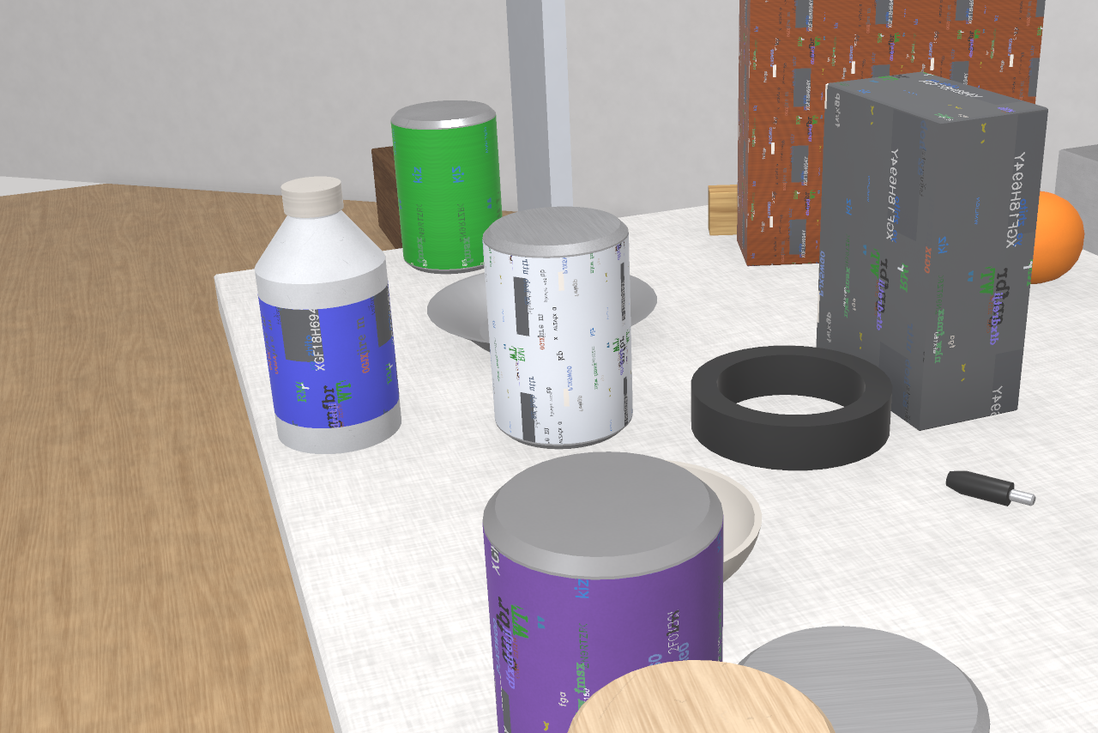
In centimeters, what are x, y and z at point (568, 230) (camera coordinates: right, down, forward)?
(1.0, -6.8, 66.3)

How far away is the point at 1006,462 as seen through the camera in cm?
65.1

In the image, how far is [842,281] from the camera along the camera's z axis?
73.2 centimetres

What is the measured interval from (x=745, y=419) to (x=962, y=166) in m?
0.16

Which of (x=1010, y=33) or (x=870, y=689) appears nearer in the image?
(x=870, y=689)

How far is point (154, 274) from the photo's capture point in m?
3.92

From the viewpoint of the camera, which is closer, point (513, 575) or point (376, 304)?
point (513, 575)

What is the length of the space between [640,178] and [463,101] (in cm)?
321.8

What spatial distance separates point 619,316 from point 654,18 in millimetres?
3414

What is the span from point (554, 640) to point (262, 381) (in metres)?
0.44

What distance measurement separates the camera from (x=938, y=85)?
696 mm

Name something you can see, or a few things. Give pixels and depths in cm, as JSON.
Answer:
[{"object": "plug", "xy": [987, 488], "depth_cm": 61.0}, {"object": "can", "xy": [559, 325], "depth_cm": 65.4}]

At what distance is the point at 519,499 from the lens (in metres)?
0.41

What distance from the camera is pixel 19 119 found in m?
4.95

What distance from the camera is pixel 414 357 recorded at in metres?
0.81

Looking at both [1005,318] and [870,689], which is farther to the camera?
[1005,318]

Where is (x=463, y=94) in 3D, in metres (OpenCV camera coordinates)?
(-0.272, -0.866, 4.243)

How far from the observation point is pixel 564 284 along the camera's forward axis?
0.65m
